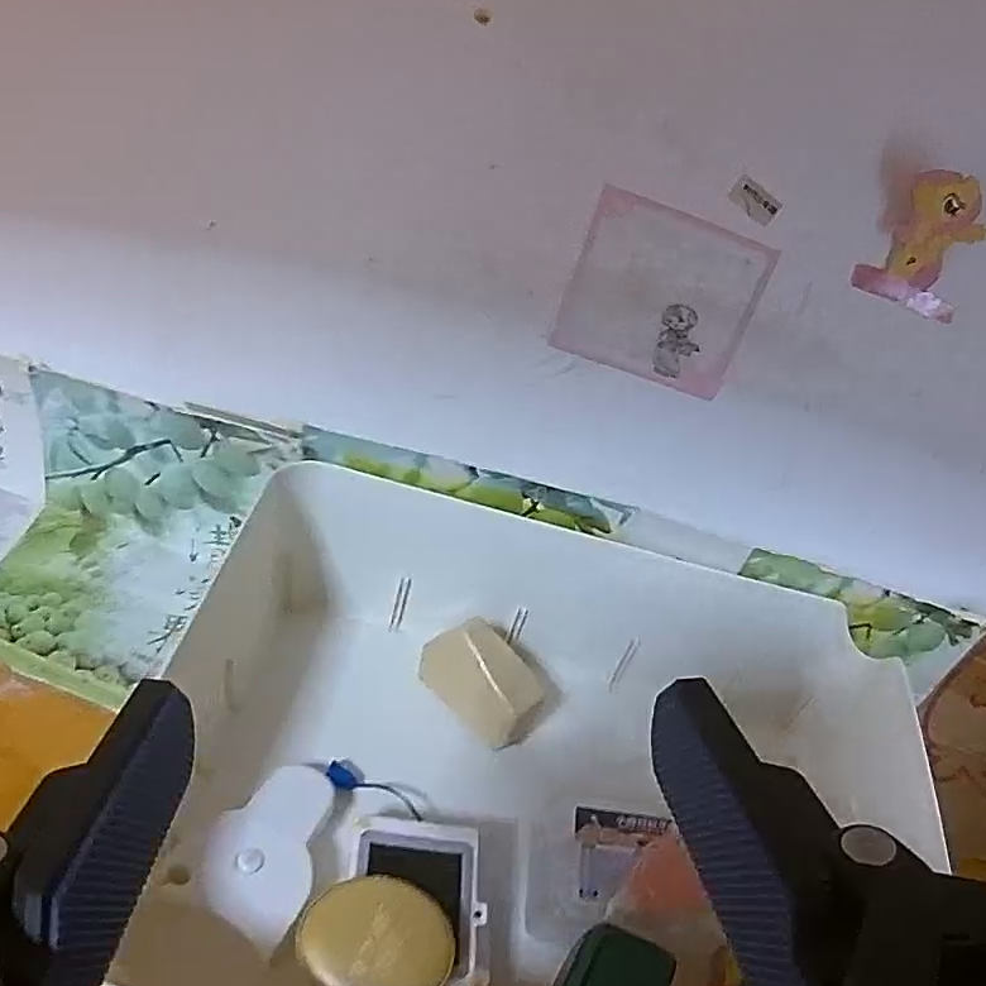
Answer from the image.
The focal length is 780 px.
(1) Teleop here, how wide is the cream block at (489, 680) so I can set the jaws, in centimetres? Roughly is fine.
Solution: approx. 6 cm
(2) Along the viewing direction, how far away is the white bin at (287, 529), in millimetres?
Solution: approx. 369 mm
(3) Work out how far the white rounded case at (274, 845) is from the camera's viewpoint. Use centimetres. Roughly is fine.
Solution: approx. 28 cm
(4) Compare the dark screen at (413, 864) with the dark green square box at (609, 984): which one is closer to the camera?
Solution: the dark green square box
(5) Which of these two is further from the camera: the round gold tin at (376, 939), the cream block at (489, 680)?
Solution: the cream block
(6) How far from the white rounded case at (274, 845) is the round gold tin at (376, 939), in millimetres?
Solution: approx. 62 mm
